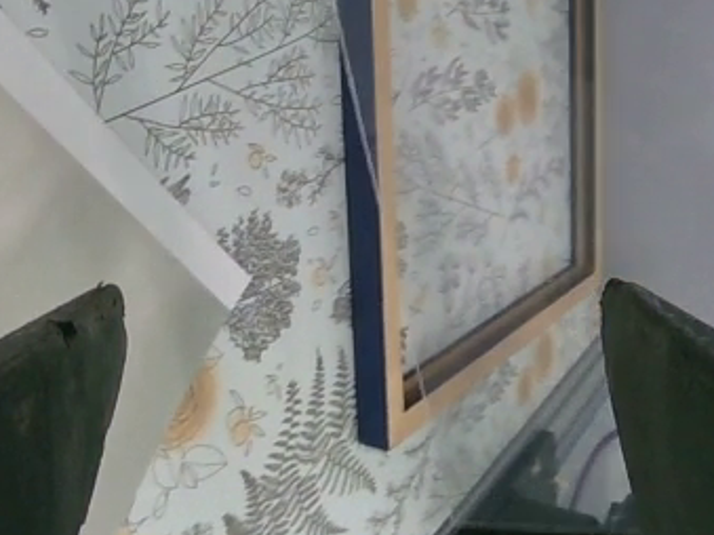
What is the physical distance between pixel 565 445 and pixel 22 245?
21.64 inches

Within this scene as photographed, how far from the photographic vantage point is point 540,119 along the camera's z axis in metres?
0.599

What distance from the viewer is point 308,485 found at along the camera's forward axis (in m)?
0.399

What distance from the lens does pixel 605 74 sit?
701mm

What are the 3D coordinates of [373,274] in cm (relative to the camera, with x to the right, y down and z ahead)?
(0.8, 0.3, 40.3)

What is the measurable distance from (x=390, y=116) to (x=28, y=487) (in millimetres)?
304

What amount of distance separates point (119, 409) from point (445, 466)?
27.3 centimetres

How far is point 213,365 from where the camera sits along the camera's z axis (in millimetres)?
335

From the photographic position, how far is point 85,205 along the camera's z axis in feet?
0.900

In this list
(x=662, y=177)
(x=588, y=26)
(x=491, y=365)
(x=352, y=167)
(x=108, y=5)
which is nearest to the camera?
(x=108, y=5)

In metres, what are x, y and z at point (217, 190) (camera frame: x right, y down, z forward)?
(-0.055, -0.031, 0.326)

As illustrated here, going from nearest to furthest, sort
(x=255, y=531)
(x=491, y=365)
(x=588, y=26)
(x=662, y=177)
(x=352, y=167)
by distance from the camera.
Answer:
1. (x=255, y=531)
2. (x=352, y=167)
3. (x=491, y=365)
4. (x=588, y=26)
5. (x=662, y=177)

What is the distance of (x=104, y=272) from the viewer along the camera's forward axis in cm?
28.5

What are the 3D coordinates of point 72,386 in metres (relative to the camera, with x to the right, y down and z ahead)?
(-0.043, 0.018, 0.126)

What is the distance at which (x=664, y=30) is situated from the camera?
0.687 meters

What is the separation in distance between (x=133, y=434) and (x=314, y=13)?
19.5 cm

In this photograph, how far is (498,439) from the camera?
1.920 feet

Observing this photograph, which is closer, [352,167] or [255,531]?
[255,531]

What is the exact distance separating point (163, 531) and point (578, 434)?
48.5cm

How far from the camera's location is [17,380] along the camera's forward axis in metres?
0.106

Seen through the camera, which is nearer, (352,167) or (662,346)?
(662,346)

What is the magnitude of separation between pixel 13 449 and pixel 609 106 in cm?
69.7

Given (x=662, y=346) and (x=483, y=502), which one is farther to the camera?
(x=483, y=502)
